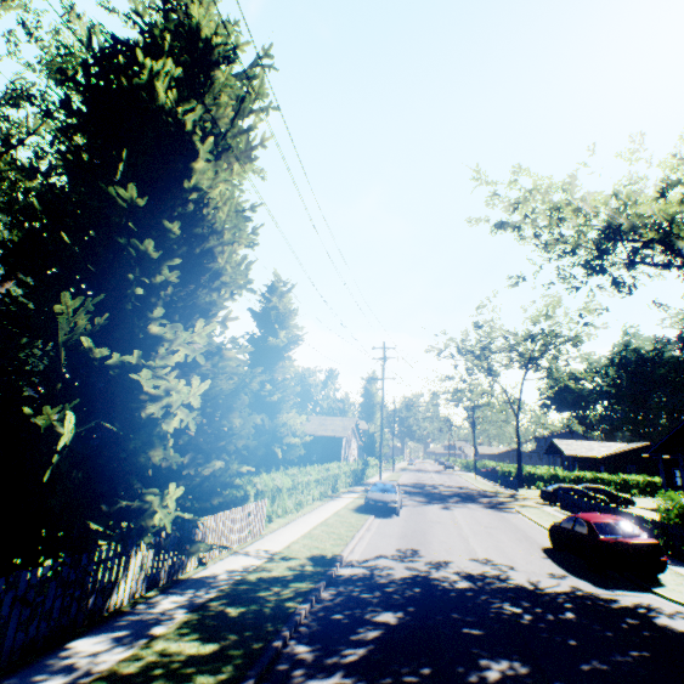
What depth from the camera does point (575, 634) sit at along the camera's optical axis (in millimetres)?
8133

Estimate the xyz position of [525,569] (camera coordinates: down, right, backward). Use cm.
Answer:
(739, 594, -1278)

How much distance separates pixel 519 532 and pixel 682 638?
1123 cm

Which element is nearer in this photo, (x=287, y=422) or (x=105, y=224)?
(x=105, y=224)

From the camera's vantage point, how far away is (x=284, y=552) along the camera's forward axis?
12.5 meters

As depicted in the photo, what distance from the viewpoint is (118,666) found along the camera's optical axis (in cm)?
577

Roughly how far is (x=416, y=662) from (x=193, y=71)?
1404cm

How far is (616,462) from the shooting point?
54.5 metres

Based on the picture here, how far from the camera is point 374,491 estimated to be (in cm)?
2242

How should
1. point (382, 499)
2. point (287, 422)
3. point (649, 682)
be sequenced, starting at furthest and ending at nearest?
point (287, 422) > point (382, 499) > point (649, 682)

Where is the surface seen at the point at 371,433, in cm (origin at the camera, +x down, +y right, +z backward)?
(1257, 391, -5375)

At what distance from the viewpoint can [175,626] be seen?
7.11 meters

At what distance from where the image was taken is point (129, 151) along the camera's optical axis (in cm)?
950

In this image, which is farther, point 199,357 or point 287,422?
point 287,422

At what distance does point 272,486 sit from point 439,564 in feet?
24.8

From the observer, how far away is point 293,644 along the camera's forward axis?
23.0 ft

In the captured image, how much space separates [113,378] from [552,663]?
9.48 m

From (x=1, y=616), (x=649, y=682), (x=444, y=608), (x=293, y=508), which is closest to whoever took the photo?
(x=1, y=616)

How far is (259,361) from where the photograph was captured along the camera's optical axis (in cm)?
3760

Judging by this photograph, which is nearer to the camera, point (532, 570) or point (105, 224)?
point (105, 224)

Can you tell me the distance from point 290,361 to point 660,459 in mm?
31077

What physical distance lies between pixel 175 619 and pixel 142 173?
32.1 ft

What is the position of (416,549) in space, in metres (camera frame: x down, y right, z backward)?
(7.62, 2.69, -14.35)
